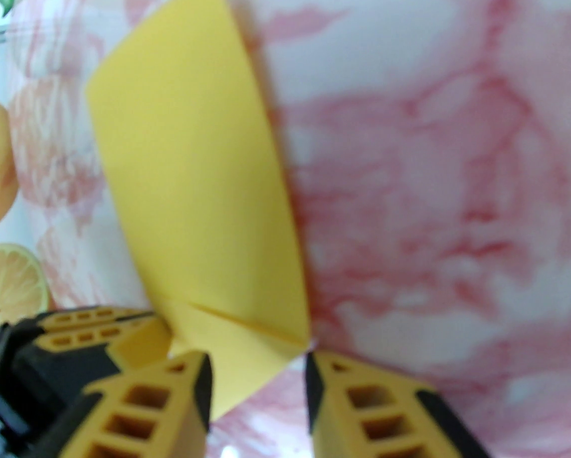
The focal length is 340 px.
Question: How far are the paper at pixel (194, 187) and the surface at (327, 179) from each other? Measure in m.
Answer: 0.047 m.

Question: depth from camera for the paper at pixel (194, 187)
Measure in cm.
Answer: 10.2 cm.

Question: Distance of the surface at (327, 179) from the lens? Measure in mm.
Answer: 74 mm.

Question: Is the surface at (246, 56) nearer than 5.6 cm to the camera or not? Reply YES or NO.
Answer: NO.

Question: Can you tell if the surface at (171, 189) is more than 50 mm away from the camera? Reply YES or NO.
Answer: YES.

